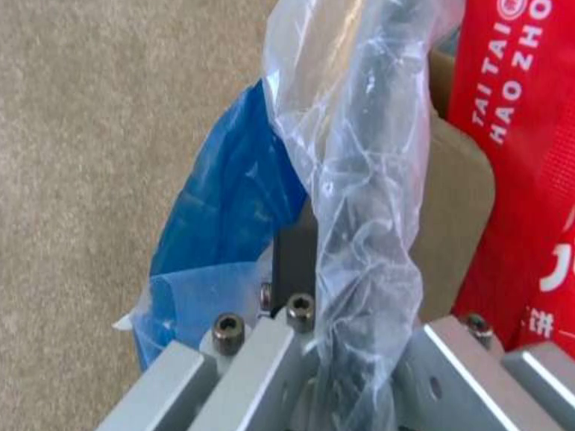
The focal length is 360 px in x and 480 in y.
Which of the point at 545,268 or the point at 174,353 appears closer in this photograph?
the point at 174,353

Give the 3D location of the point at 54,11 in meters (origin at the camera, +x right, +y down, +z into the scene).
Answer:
(-0.301, -0.197, 0.471)

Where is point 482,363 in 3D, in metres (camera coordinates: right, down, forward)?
(0.042, 0.024, 0.077)

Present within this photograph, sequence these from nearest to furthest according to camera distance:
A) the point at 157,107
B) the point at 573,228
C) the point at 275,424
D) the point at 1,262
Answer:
the point at 275,424 → the point at 573,228 → the point at 1,262 → the point at 157,107

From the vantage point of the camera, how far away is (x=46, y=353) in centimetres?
35.4

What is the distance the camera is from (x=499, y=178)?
0.11 metres

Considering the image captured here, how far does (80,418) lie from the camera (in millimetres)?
342

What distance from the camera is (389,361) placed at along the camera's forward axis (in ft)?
0.29

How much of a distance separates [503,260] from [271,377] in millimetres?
85

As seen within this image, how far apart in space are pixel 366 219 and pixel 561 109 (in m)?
0.06

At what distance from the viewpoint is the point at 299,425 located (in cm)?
8.9

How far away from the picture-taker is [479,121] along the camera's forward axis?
4.48 inches

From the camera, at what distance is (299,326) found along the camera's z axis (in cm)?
9.6

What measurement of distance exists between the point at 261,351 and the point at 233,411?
1.5 centimetres

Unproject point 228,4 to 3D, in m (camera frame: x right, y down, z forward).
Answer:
(-0.084, -0.228, 0.526)

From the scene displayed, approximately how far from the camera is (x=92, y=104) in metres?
0.44

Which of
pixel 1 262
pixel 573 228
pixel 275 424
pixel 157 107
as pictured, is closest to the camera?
pixel 275 424

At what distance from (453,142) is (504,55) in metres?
0.02

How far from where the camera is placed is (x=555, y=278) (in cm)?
10.7

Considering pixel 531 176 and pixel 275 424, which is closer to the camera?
pixel 275 424

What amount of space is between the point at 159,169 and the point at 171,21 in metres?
0.17

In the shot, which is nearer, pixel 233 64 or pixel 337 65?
pixel 337 65

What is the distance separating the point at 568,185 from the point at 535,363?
0.05 m
